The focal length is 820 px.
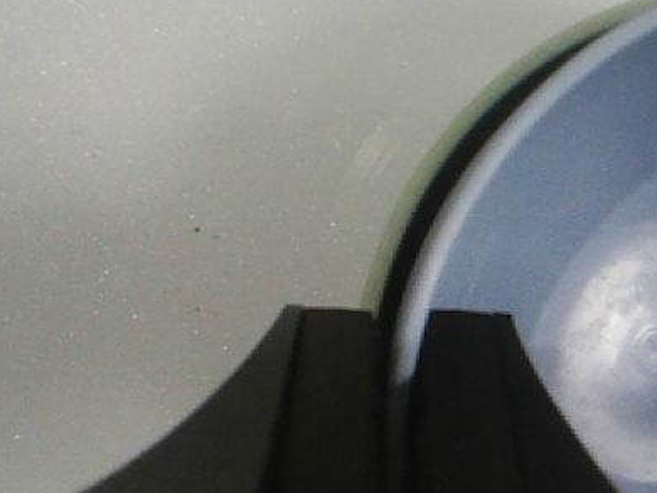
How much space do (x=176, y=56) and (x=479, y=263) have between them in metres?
0.084

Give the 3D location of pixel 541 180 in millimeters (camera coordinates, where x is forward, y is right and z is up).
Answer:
(144, 38, 12)

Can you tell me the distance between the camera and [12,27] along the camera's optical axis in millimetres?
181

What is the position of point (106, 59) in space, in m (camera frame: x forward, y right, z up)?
(0.183, -0.048, 0.041)

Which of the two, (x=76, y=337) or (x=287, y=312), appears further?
(x=76, y=337)

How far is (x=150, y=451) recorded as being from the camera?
85 millimetres

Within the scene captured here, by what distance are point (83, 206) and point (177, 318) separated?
0.032 m

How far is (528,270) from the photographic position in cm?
15.5

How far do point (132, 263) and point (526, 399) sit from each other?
0.115m

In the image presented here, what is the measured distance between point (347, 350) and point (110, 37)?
107mm

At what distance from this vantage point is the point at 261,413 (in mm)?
91

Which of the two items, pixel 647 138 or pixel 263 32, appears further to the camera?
pixel 263 32

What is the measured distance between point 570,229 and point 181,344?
90 mm

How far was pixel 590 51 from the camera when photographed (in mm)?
117

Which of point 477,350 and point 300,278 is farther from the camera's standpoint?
point 300,278

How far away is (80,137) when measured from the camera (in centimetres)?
18.4

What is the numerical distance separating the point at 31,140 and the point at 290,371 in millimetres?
109

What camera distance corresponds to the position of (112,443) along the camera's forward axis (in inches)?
7.60

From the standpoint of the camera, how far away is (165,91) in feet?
0.603

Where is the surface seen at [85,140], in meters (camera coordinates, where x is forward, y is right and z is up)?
(0.185, -0.053, 0.023)

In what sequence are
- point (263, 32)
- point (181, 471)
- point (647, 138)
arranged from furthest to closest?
point (263, 32) → point (647, 138) → point (181, 471)

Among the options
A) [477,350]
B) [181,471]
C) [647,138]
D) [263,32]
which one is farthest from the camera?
[263,32]

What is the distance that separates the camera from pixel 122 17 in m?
0.182
